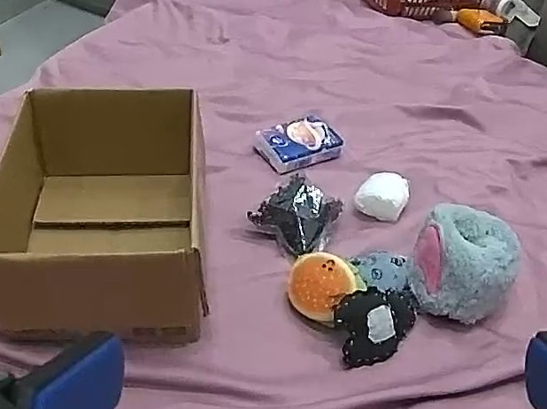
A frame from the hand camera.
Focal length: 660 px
The camera is separated from the orange burger-like plush near (321,287) by 18.3 inches.
The Euclidean distance from the dark crinkled pouch near (295,213) to the small blue round plush near (386,270) measures 3.4 inches.
Measured from the camera, the farther of the white soft ball and the fluffy blue plush near (467,261) is the white soft ball.
In this image, the depth of the open cardboard box is roughly 20.7 inches.
Depth-wise, of the blue tissue pack and the small blue round plush near (386,270), the nearer is the small blue round plush.
The distance from the camera to the dark crinkled pouch is 20.8 inches.
The dark crinkled pouch is roughly 2.3 inches across.
